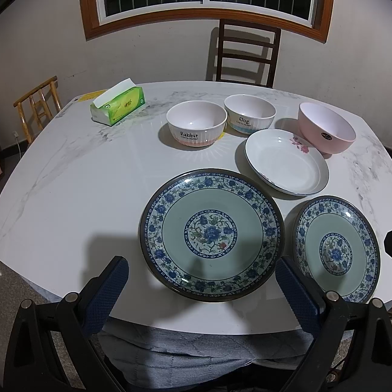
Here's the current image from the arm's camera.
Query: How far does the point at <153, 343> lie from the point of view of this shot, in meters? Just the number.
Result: 0.195
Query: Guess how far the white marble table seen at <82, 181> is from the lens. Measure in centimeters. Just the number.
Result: 32.1
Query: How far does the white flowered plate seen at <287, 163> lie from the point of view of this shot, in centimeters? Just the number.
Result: 32.7
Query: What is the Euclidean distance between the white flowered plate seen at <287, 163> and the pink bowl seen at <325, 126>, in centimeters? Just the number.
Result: 19.5
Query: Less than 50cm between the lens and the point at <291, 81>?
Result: no
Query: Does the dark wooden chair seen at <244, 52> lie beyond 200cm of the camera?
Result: no
